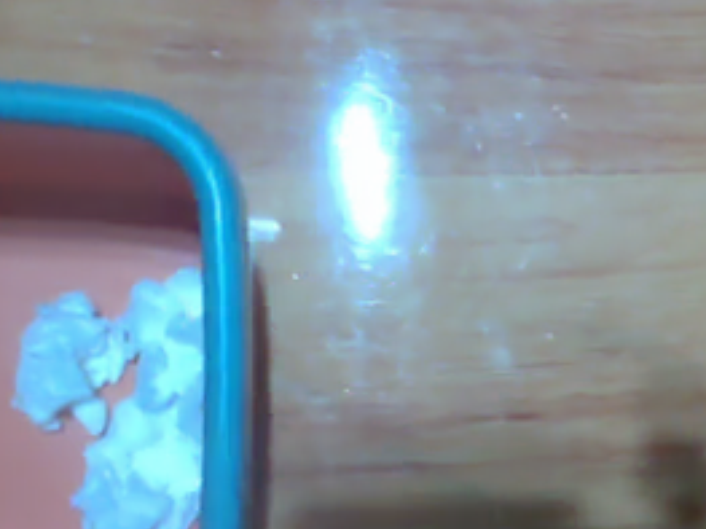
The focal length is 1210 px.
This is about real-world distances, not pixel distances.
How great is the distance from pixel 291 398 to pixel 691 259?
14.5 centimetres

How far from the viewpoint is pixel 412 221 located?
41.8 cm

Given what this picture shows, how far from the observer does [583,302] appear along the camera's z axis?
41.7cm

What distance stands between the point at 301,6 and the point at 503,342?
0.135 m

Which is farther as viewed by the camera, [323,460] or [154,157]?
[323,460]

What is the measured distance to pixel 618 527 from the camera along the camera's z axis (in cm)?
41.3

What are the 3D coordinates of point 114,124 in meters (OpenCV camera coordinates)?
(-0.054, -0.031, 0.272)

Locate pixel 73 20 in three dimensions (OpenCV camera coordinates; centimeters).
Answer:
(-9.6, -8.4, 42.0)

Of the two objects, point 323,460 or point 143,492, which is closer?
point 143,492

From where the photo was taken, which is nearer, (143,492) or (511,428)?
(143,492)

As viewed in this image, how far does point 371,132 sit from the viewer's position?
1.374 feet

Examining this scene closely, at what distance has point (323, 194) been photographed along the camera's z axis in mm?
418

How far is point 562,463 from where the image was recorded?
41.4 centimetres

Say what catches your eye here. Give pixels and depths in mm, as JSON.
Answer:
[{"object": "garbage", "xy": [119, 428], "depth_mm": 393}]

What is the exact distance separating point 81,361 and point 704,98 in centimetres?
22.8

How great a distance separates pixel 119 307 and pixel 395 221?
0.099m

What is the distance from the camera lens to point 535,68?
1.379 feet

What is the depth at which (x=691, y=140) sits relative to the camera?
41.9cm
